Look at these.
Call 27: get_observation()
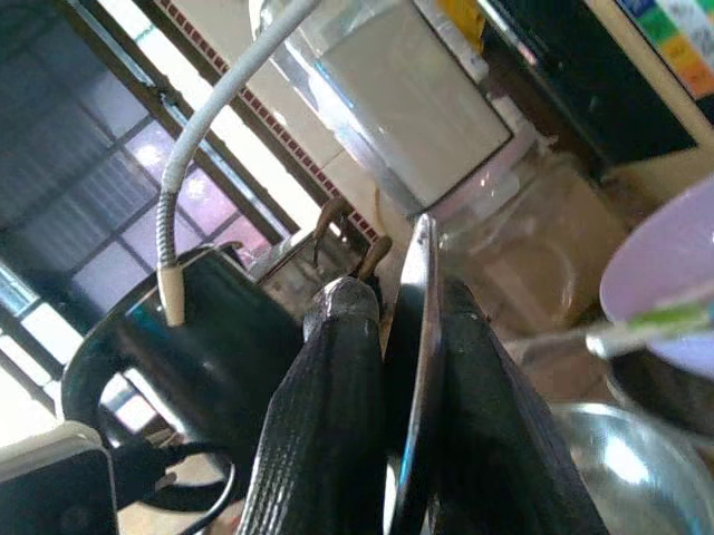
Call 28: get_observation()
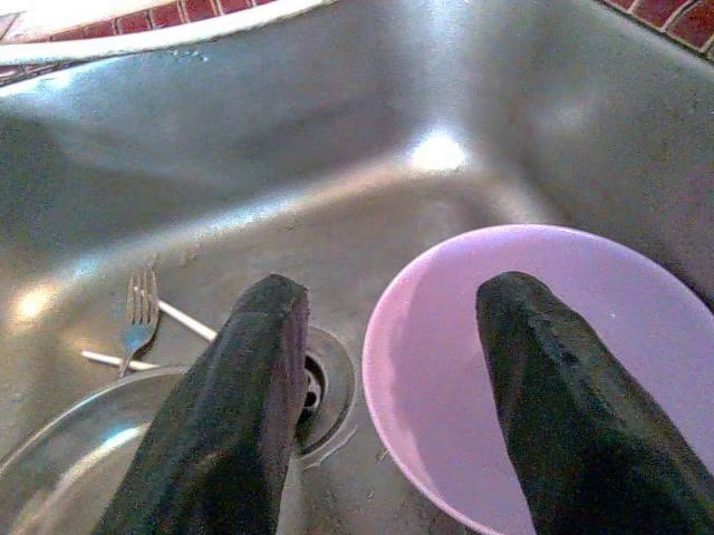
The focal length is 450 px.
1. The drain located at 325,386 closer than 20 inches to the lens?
Yes.
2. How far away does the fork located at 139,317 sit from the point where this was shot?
12.2 inches.
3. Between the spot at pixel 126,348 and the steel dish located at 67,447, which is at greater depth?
The spot at pixel 126,348.
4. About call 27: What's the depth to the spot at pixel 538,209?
13.0 inches.
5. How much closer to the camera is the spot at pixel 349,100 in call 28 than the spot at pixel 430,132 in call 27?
2.4 inches.
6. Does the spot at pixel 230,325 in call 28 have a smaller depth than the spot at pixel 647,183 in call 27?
Yes.
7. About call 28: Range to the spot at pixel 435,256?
8.8 inches.
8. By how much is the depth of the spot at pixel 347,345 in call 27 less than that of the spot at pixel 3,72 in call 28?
6.7 inches.
